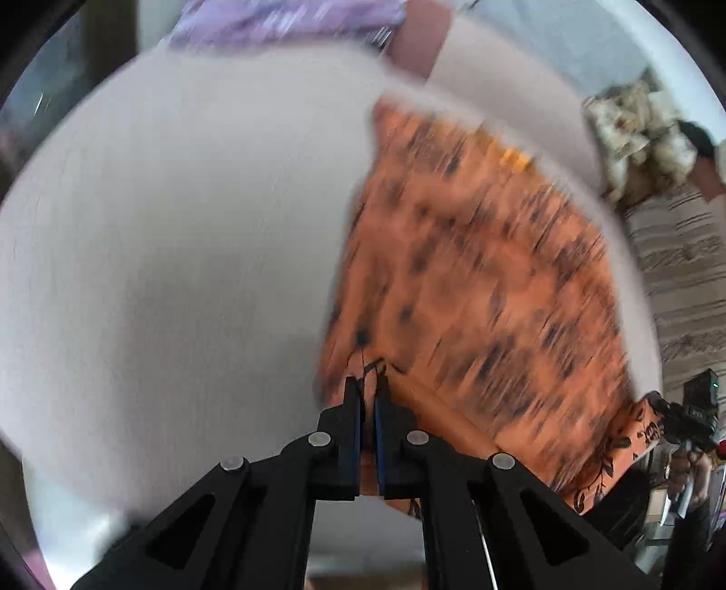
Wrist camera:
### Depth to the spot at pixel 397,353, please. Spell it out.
One hundred seventy-three millimetres

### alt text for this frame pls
A black gripper pinches a patterned orange cloth lying on a pale surface.

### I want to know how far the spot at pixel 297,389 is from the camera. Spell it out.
One hundred fifty-one millimetres

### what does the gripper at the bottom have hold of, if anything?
It's pinching a fold of the orange patterned cloth.

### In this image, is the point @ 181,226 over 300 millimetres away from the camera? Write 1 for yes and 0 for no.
0

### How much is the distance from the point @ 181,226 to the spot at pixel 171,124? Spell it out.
One hundred fifty-five millimetres

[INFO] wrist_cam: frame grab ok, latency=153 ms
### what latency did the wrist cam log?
153 ms

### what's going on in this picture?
Wrist-cam view of a black gripper holding part of an orange cloth with dark markings on a pale surface, with a second gripper at the right holding another part of it and other fabrics around the edges.

